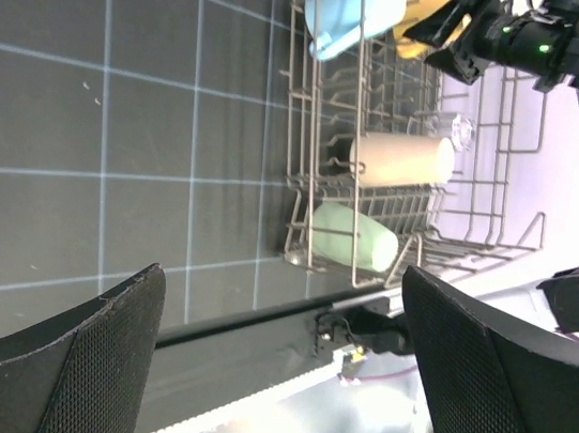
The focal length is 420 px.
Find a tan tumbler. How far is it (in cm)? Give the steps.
Location: (390, 159)
Edge pixels: (402, 135), (402, 185)
Span in pixels = 185 - 135 = 50 px
Actual span ≈ 7.1 cm
Depth = focal length · actual span / span in pixels = 420 · 7.1 / 50 = 59.6 cm
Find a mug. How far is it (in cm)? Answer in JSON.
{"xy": [335, 31], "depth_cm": 50.8}
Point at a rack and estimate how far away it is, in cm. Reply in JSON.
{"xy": [452, 231], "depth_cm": 84.8}
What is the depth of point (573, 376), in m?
0.060
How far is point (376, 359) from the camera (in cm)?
81.3
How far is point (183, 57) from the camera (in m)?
0.482
